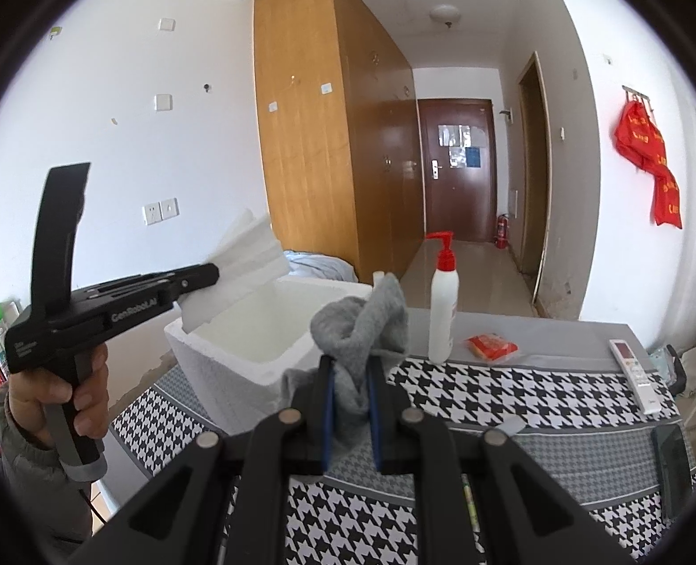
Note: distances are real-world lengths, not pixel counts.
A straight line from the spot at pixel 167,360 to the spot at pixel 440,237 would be 1259 mm long.
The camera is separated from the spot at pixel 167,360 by 1029 mm.
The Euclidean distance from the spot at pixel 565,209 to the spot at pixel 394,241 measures 1373 mm.
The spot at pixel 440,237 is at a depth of 347 mm.
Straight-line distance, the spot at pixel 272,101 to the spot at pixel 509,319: 1638 mm.
